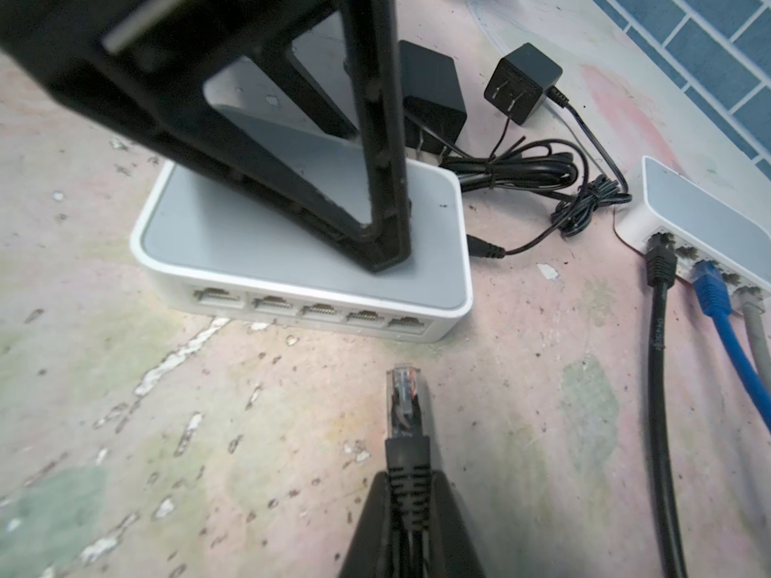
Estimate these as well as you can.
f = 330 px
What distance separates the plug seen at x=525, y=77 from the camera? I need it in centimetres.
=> 21.3 centimetres
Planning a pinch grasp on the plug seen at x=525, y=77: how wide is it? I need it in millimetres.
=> 37 millimetres
